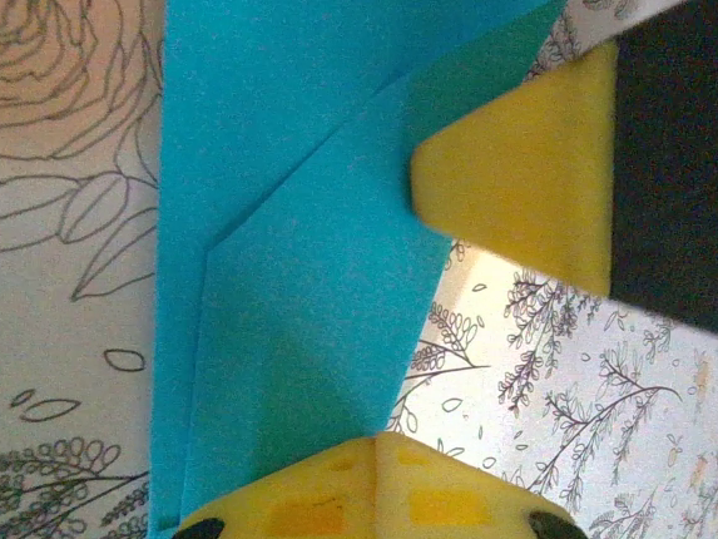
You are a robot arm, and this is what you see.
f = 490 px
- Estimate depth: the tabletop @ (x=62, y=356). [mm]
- 62 mm
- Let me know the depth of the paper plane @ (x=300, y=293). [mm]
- 82 mm
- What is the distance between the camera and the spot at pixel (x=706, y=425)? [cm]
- 22.6 cm
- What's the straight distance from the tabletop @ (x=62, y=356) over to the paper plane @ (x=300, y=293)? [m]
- 0.035 m
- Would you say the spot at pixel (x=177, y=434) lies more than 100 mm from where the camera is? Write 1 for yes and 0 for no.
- 0
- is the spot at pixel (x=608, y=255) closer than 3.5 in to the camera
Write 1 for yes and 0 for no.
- 1
